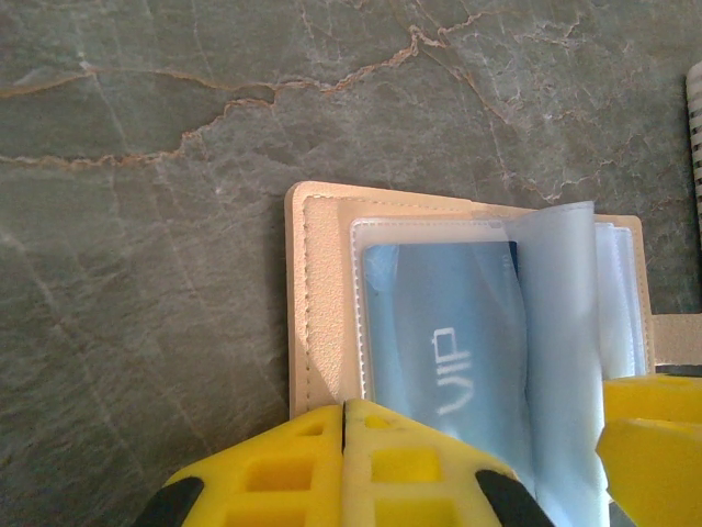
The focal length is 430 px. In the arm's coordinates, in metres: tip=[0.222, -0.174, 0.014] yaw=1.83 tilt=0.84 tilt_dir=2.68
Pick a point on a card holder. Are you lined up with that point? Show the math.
Card holder: at (323, 298)
Spot straight below the gripper: (335, 419)
Gap right in the picture ≈ -0.007 m
Gap up in the picture ≈ 0.028 m
Picture right, in the arm's axes = (cos(yaw), sin(yaw)) = (cos(1.83), sin(1.83)) = (-0.256, 0.967)
Picture up, in the arm's axes = (-sin(yaw), cos(yaw)) = (-0.967, -0.256)
Move = gap right · picture right + gap up · picture up = -0.007 · (-0.256, 0.967) + 0.028 · (-0.967, -0.256) = (-0.025, -0.014) m
New position = tip + move = (0.222, -0.174) + (-0.025, -0.014) = (0.197, -0.188) m
Distance to move = √((-0.025)² + (-0.014)²) = 0.029 m
Lined up (within 0.02 m)? 0.029 ≥ 0.02, so no
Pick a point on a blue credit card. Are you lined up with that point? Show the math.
Blue credit card: at (451, 329)
Spot straight below the gripper: (335, 419)
Gap right in the picture ≈ 0.028 m
Gap up in the picture ≈ 0.020 m
Picture right, in the arm's axes = (cos(yaw), sin(yaw)) = (cos(1.83), sin(1.83)) = (-0.256, 0.967)
Picture up, in the arm's axes = (-sin(yaw), cos(yaw)) = (-0.967, -0.256)
Move = gap right · picture right + gap up · picture up = 0.028 · (-0.256, 0.967) + 0.020 · (-0.967, -0.256) = (-0.027, 0.022) m
New position = tip + move = (0.222, -0.174) + (-0.027, 0.022) = (0.195, -0.152) m
Distance to move = √((-0.027)² + 0.022²) = 0.035 m
Lined up (within 0.02 m)? 0.035 ≥ 0.02, so no
